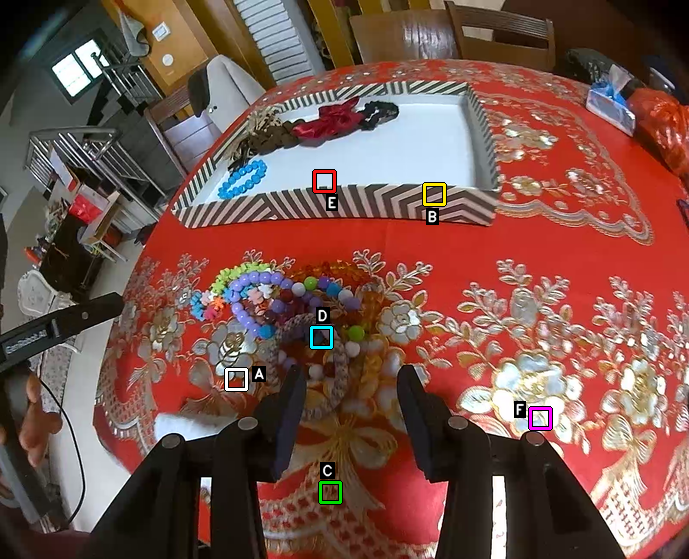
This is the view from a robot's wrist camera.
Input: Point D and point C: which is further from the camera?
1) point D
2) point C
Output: 1
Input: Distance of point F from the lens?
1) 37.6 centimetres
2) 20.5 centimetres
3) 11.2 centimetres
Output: 3
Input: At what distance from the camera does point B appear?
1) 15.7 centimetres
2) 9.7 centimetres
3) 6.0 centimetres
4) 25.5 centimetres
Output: 1
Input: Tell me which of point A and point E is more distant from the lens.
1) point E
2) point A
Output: 1
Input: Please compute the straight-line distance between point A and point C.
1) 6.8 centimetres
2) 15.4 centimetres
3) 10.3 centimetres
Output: 3
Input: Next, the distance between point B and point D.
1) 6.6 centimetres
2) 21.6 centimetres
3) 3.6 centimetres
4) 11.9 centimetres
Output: 4
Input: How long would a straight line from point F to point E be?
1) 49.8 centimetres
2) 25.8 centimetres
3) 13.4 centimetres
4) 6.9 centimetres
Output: 2
